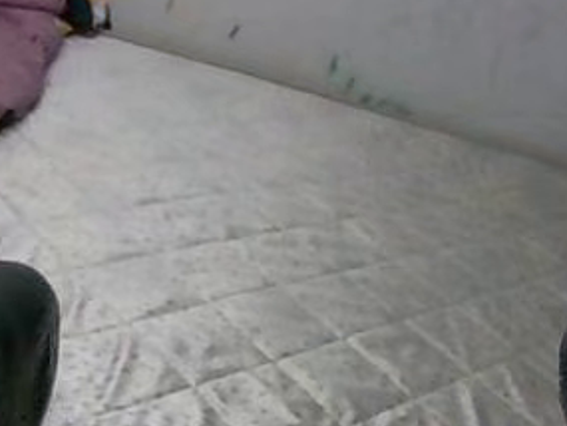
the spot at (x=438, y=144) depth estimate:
54 inches
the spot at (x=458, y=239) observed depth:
42 inches
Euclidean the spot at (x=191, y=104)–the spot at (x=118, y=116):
6 inches
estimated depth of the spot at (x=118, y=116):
44 inches
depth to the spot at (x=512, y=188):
51 inches
